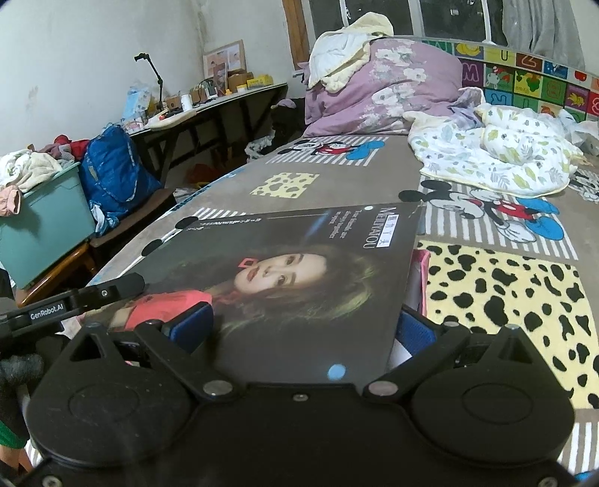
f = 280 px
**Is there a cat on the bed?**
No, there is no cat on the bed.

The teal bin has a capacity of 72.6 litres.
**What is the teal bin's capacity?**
72.6 litres

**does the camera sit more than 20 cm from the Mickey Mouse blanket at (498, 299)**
Yes

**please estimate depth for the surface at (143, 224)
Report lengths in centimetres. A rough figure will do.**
About 102 cm

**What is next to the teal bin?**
A blue bag

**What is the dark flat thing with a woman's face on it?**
It looks like a magazine or a flat printed box.

